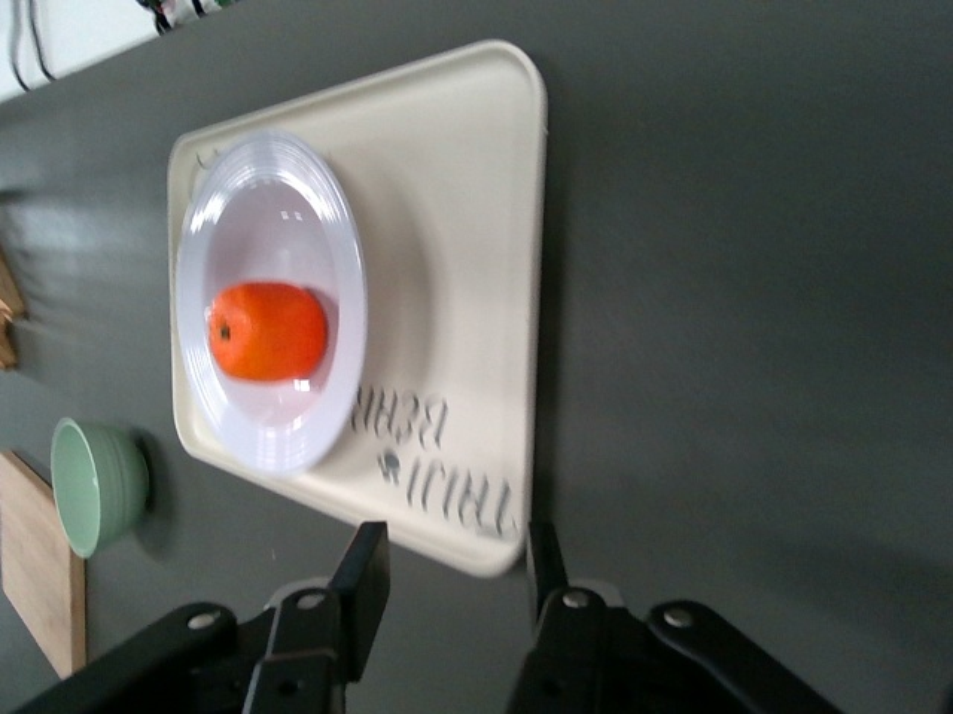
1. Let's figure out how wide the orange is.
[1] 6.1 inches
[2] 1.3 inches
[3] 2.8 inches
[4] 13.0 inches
3
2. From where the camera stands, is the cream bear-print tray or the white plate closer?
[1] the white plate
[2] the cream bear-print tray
2
